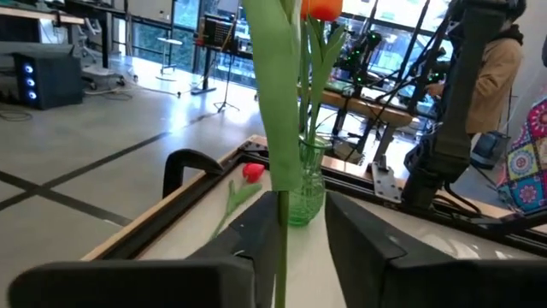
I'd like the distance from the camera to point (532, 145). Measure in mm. about 2738 millimetres
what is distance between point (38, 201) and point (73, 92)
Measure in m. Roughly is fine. about 1.84 metres
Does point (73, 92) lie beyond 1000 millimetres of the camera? yes
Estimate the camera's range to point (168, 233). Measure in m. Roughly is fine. about 0.35 metres
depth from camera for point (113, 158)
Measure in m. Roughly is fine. about 2.09 metres
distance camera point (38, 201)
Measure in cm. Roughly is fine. about 151 centimetres
